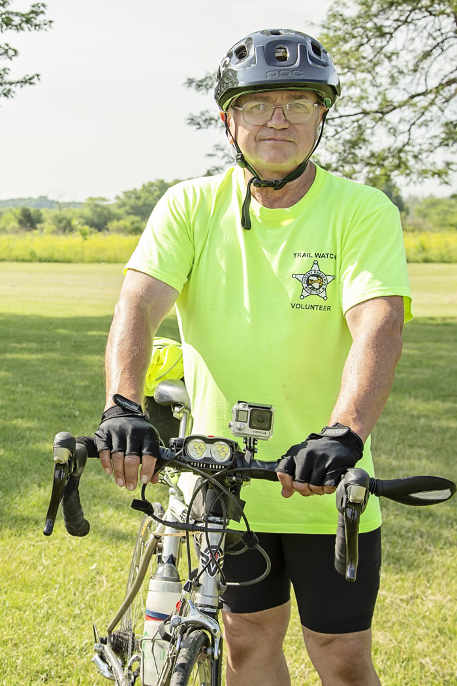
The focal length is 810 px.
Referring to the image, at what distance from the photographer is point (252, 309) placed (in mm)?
2633

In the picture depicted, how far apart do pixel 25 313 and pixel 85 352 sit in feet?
23.1

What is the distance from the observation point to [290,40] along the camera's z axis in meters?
2.71

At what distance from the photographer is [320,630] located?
2697 millimetres

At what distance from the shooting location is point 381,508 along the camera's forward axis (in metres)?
6.54

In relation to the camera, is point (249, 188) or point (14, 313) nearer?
point (249, 188)

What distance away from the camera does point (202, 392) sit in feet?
9.22

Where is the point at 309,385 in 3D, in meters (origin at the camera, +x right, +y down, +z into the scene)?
(0.27, 0.14, 2.66)

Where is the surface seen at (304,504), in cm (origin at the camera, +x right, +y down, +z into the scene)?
(26, 54, 271)

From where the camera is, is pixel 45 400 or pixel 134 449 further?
pixel 45 400

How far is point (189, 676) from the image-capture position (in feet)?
6.73

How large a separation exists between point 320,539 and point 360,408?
685 millimetres

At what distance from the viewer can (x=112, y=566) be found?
514cm

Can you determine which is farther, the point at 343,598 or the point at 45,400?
the point at 45,400

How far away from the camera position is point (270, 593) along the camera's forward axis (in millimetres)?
2838

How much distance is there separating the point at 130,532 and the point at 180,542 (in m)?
2.76

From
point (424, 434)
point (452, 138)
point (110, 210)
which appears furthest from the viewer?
point (110, 210)

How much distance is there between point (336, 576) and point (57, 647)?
2.11 meters

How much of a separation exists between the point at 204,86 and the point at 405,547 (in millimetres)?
14200

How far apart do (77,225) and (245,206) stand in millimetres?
60003

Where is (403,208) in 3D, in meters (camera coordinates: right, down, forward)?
(13.00, -10.00, 59.88)

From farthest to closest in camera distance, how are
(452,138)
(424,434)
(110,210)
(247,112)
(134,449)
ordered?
(110,210) → (452,138) → (424,434) → (247,112) → (134,449)

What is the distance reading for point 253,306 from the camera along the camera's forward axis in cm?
263
